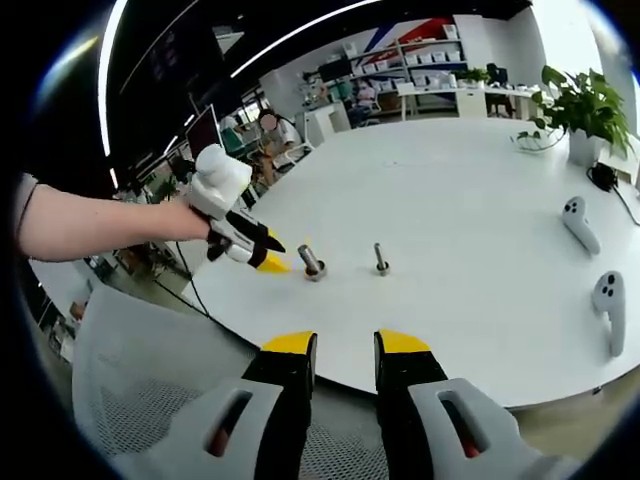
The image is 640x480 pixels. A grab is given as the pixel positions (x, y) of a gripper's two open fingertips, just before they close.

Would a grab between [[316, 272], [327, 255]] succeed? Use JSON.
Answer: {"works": false, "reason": "misses"}

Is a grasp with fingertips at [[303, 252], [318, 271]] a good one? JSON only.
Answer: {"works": true}

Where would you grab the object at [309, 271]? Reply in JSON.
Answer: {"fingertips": [[299, 267], [321, 254]]}

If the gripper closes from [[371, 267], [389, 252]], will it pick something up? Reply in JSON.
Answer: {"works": true}

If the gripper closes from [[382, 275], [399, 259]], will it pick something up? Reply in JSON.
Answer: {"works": false, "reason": "misses"}

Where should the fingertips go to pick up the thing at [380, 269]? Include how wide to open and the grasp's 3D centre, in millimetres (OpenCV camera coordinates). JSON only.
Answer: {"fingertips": [[368, 253], [395, 266]], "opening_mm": 53, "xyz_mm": [65, 30, 311]}

